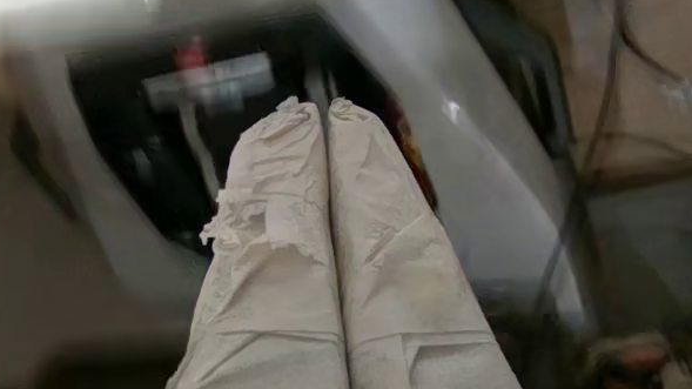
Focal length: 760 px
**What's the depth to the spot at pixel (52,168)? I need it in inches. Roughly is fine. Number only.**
32

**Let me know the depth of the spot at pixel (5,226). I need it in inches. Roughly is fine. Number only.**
44

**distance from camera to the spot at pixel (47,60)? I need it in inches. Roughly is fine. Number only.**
27

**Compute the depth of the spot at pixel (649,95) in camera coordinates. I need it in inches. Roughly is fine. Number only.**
37

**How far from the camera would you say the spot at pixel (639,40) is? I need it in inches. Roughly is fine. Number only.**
35

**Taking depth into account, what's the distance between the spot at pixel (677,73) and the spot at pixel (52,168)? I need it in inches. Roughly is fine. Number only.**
28

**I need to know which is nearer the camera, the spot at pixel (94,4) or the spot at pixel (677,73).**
spot at pixel (94,4)

